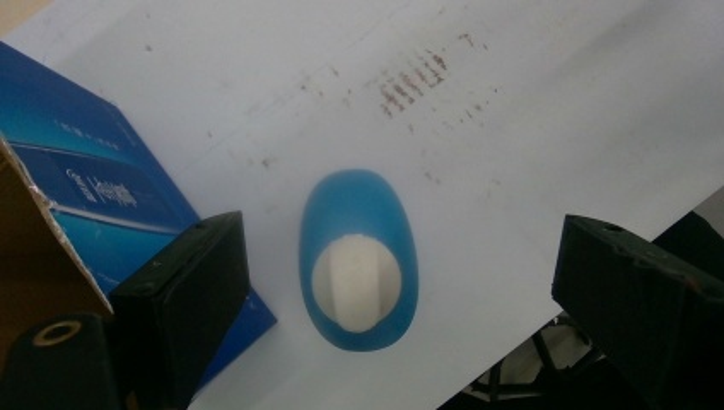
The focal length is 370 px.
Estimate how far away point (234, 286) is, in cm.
9.3
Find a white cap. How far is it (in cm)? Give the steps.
Location: (356, 275)
Edges: (325, 250), (389, 314)
Apparent span = sqrt((389 - 325)**2 + (314 - 250)**2) = 91 px
True span ~ 3.3 cm
Distance from the camera = focal length * true span / apparent span = 370 * 3.3 / 91 = 13.4 cm
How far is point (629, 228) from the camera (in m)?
0.321
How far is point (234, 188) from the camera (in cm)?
32.8
